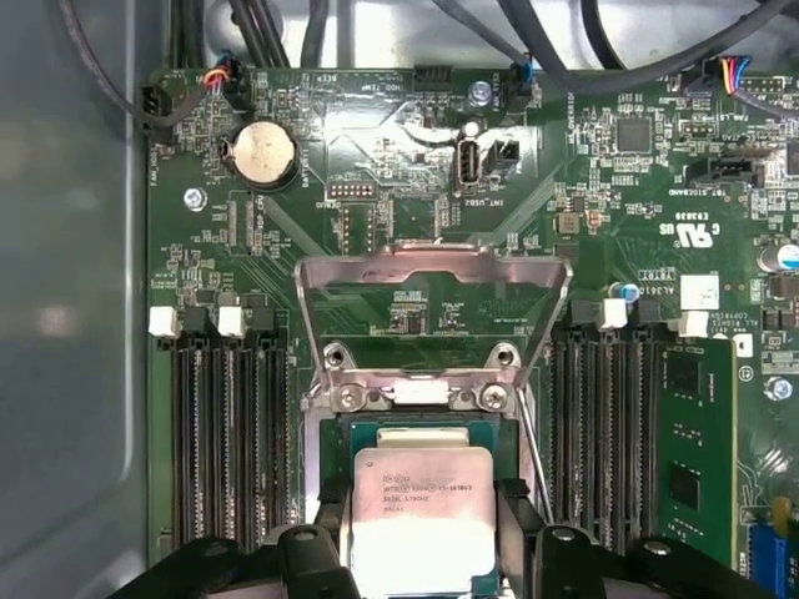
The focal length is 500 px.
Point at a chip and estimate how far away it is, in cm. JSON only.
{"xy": [633, 131], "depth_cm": 16.5}
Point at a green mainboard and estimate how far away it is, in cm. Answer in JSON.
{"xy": [594, 194], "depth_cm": 16.5}
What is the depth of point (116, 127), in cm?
15.0
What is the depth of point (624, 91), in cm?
16.6
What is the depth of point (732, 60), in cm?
14.7
